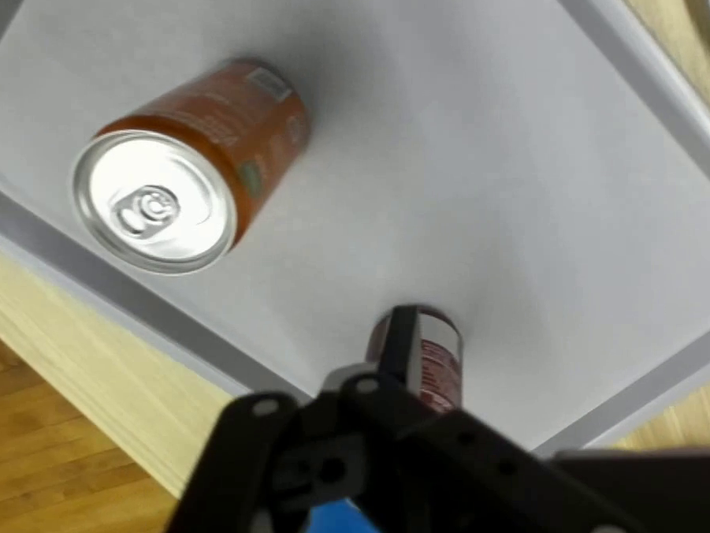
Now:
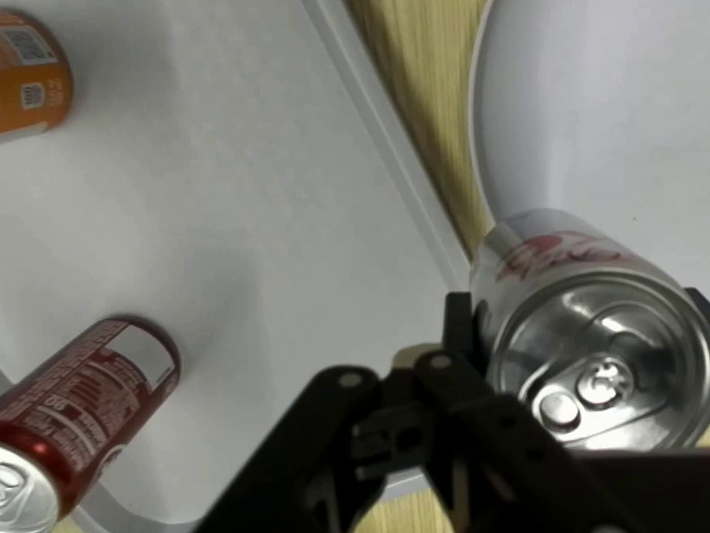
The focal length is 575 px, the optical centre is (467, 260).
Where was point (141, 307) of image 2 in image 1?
[411, 295]
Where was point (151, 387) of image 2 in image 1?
[457, 360]
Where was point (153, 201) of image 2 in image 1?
[400, 192]
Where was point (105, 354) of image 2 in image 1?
[419, 343]
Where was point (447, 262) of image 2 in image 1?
[703, 148]
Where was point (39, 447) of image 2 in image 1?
hidden
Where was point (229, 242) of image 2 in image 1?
[478, 206]
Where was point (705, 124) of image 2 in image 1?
out of view
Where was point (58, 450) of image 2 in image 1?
hidden
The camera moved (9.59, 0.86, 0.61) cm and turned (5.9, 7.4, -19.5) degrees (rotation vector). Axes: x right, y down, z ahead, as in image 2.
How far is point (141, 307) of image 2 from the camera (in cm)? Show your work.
Match in image 1: (411, 295)
Lens distortion: small
Corrected for the turn = (411, 295) rotated by (-5.9, -7.4, 19.5) degrees = (316, 321)
Parallax in x = 316 - 141 = 175 px
Pixels from centre = 316 - 467 = -151 px
Depth = (focal length × move right - pixels from centre × move ahead) / parallax = (575 × 9.59 - (-151) × 0.61) / 175 = (5514.25 - (-92.11)) / 175 = 5606.36 / 175 = 32.0 cm
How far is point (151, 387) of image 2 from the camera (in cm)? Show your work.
Match in image 1: (457, 360)
Lens distortion: small
Corrected for the turn = (457, 360) rotated by (-5.9, -7.4, 19.5) degrees = (338, 401)
Parallax in x = 338 - 151 = 187 px
Pixels from centre = 338 - 467 = -129 px
Depth = (focal length × move right - pixels from centre × move ahead) / parallax = (575 × 9.59 - (-129) × 0.61) / 187 = (5514.25 - (-78.69)) / 187 = 5592.94 / 187 = 29.9 cm
